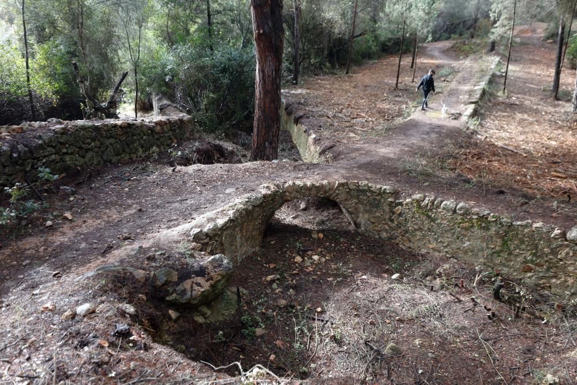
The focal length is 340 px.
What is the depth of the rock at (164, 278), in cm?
425.4
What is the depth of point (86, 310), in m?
3.441
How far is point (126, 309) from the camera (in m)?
3.695
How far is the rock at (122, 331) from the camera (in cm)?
330.1
